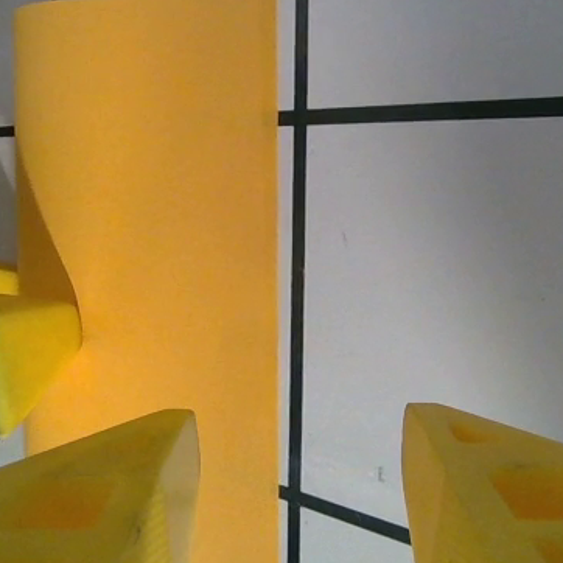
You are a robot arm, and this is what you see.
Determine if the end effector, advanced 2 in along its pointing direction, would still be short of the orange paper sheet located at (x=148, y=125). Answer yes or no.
yes

